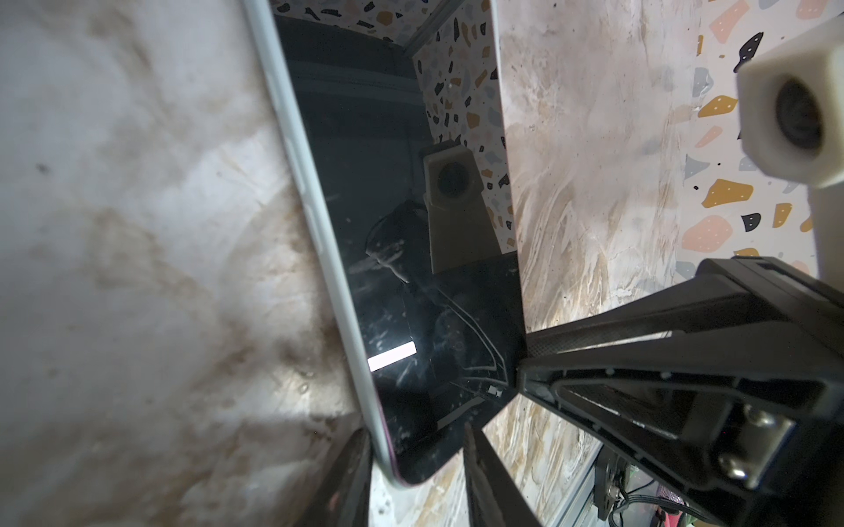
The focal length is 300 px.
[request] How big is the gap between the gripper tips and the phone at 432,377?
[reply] 2.1 cm
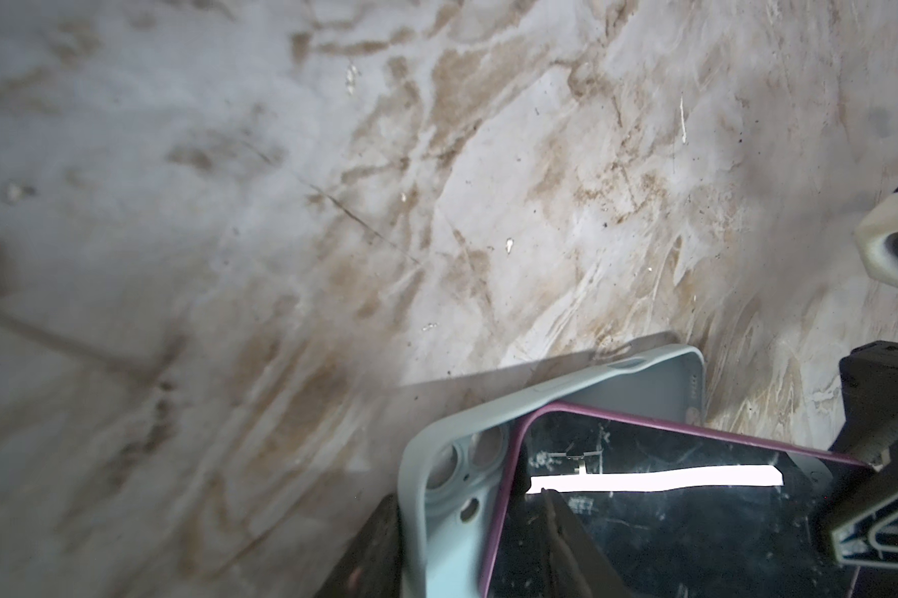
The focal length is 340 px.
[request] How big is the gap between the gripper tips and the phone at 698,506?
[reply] 8.3 cm
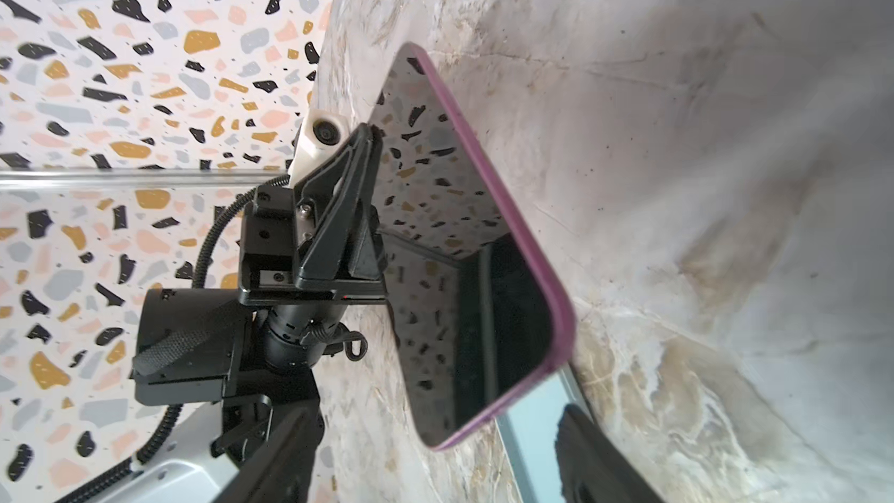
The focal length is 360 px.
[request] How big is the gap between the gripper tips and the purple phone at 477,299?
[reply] 3.3 cm
